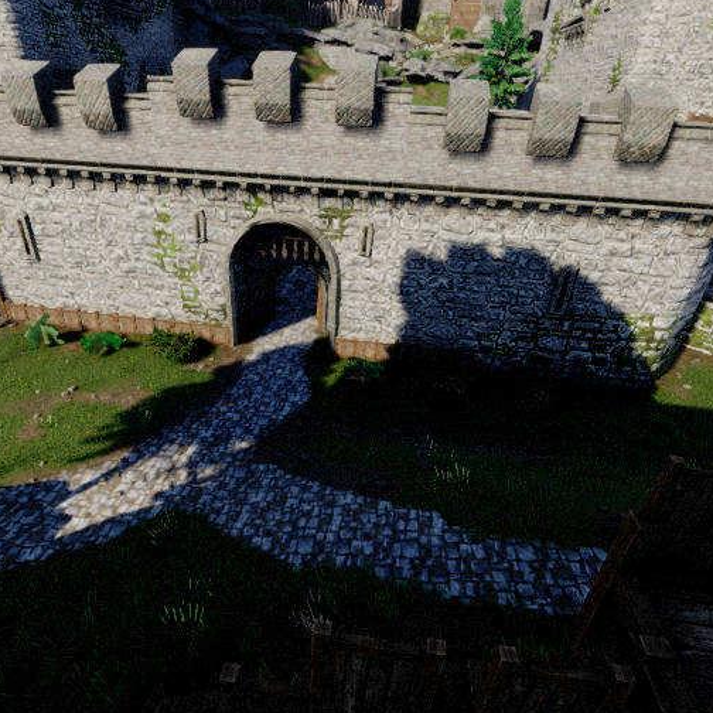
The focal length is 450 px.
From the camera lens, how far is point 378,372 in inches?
799

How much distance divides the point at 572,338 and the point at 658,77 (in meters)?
13.3

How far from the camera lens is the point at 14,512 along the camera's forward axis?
43.7 ft

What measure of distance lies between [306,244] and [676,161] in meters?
14.2

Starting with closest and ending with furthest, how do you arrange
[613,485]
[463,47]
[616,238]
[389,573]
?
1. [389,573]
2. [613,485]
3. [616,238]
4. [463,47]

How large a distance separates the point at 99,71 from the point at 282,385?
46.7ft

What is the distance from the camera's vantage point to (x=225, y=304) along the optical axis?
70.3ft

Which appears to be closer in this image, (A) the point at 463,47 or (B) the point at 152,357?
(B) the point at 152,357

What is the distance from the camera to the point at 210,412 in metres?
17.9

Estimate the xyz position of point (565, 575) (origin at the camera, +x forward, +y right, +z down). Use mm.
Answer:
(11087, 4814, 5038)

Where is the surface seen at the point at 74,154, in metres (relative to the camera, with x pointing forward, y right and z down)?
(17.90, -11.82, -8.45)

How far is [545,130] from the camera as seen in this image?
15619mm

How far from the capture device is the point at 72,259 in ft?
68.8

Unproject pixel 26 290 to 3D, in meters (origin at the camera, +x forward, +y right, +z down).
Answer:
(22.11, -16.88, -3.39)

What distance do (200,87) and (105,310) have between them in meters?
12.2

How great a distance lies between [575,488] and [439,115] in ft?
44.1

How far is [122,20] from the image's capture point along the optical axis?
2895 centimetres

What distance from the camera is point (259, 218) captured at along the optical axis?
1891cm

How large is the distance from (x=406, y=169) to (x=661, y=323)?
12751mm

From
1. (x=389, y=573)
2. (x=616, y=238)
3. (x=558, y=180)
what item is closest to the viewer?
(x=389, y=573)

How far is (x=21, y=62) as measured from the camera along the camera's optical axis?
16662 millimetres

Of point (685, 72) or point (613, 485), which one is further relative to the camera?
point (685, 72)

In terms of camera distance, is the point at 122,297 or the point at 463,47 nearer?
the point at 122,297
